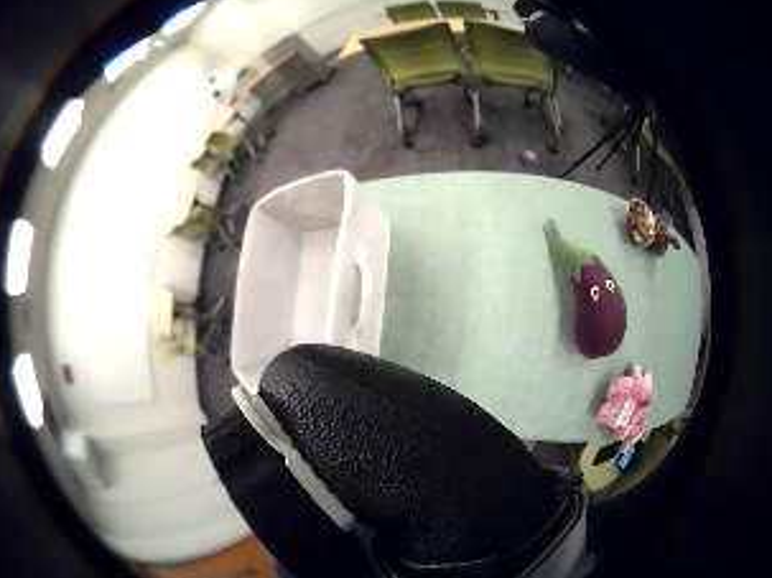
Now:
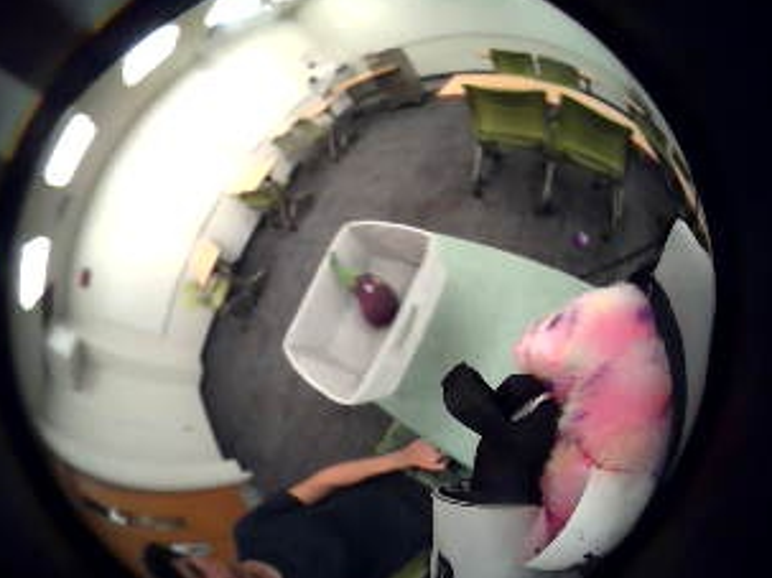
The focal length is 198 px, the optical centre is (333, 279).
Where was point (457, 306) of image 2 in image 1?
[417, 252]
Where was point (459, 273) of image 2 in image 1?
[404, 212]
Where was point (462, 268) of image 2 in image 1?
[406, 205]
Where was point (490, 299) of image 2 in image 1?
[452, 228]
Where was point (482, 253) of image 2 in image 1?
[423, 182]
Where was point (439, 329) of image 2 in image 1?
[404, 287]
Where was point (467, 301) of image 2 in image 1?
[425, 242]
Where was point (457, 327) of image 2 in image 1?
[425, 276]
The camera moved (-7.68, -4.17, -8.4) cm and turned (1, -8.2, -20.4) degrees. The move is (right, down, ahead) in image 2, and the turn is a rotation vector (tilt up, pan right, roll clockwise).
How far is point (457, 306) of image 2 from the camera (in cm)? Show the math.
In image 1: (417, 252)
Lens distortion: too large to triangulate
Depth: about 39.1 cm
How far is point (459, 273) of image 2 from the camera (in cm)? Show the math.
In image 1: (404, 212)
Lens distortion: too large to triangulate
Depth: about 41.2 cm
